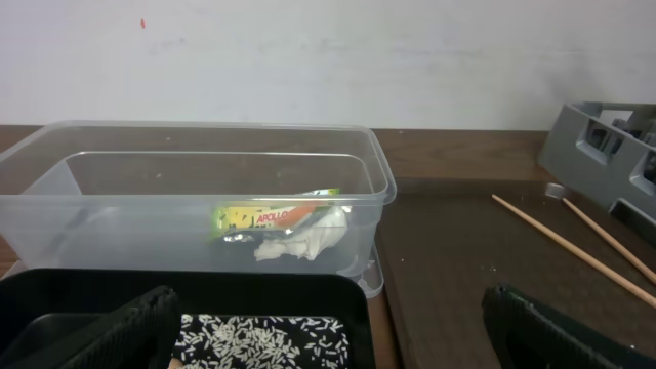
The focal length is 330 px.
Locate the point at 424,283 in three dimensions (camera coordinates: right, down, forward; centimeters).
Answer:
(8.8, 9.2, 31.2)

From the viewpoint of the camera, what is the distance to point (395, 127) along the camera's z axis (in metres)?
0.625

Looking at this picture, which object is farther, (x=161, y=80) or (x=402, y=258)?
(x=161, y=80)

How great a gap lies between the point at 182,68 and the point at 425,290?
0.488 metres

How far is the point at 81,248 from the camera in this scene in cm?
26.7

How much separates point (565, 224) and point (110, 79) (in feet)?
2.248

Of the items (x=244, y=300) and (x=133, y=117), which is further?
(x=133, y=117)

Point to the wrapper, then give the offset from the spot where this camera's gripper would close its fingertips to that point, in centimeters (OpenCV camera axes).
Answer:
[278,216], offset (-3.9, -0.9, 16.1)

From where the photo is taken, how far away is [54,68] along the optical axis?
512mm

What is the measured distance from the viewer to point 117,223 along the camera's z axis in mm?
251

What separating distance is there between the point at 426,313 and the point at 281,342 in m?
0.124

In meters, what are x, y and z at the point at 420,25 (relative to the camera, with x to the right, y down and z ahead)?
(0.146, -0.259, 0.537)

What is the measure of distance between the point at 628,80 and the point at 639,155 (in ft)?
1.174

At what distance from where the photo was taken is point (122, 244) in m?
0.266

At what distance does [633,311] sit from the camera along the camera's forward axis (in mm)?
296

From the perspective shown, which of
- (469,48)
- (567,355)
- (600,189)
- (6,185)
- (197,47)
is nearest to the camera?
(567,355)

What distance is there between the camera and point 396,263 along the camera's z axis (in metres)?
0.332

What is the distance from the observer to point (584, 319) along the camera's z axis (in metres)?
0.287
